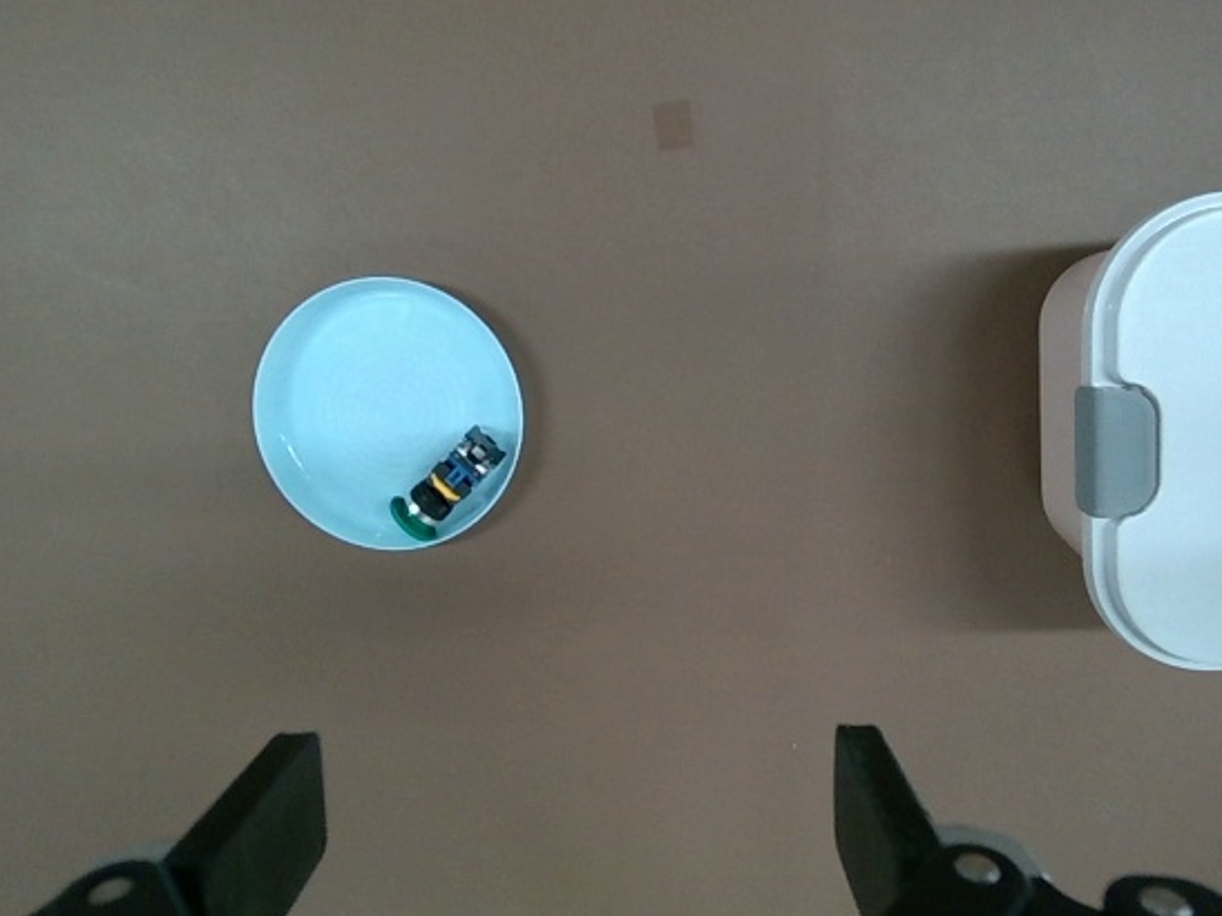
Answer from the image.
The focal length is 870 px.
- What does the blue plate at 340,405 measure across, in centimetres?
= 18.8
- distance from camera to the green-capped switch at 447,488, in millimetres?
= 562
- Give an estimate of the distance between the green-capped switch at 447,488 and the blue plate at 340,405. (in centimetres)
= 10.5
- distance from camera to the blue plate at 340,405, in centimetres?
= 59.8
